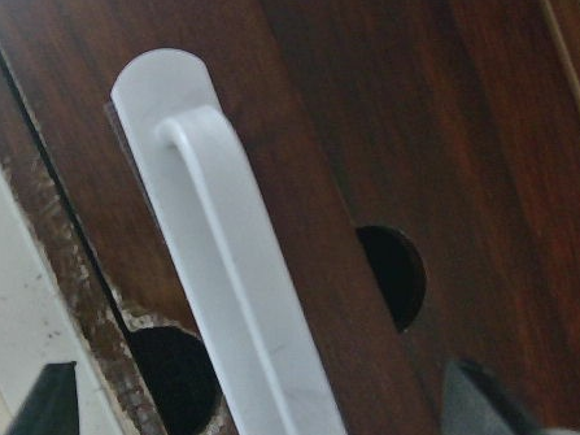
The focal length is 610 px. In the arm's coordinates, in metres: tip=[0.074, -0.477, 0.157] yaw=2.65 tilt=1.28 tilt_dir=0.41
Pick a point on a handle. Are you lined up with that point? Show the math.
Handle: at (245, 333)
Going straight down, the gripper lands at: (268, 356)
Offset right in the picture ≈ -0.011 m
Offset up in the picture ≈ -0.008 m, ignoring height (the point only appears above the landing spot because of the viewpoint)
Picture right, in the arm's axes = (cos(yaw), sin(yaw)) = (cos(2.65), sin(2.65)) = (-0.882, 0.472)
Picture up, in the arm's axes = (-sin(yaw), cos(yaw)) = (-0.472, -0.882)
Move = offset right × picture right + offset up × picture up = -0.011 × (-0.882, 0.472) + (-0.008) × (-0.472, -0.882) = (0.013, 0.002) m
New position = tip + move = (0.074, -0.477) + (0.013, 0.002) = (0.087, -0.475) m
Length of the move = √(0.013² + 0.002²) = 0.013 m
Lined up (within 0.02 m)? 0.013 < 0.02, so yes
